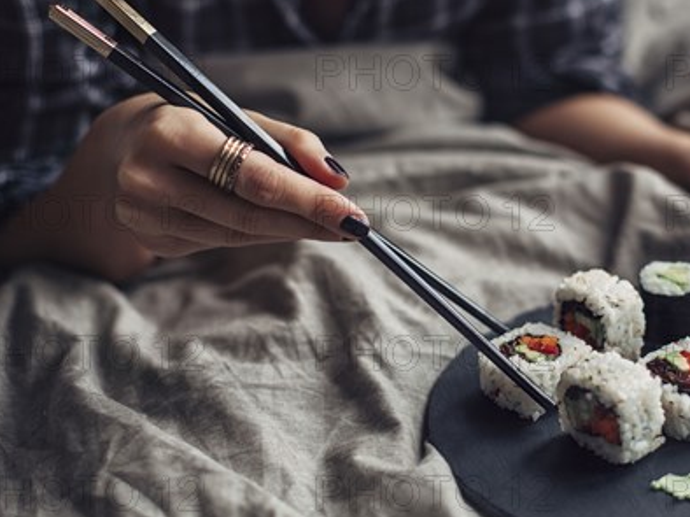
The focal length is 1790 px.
For the sushi roll near (533,363), the width is 5 cm.
To fit around the sushi roll with orange filling near (612,407), the fingers should spread 4 cm.
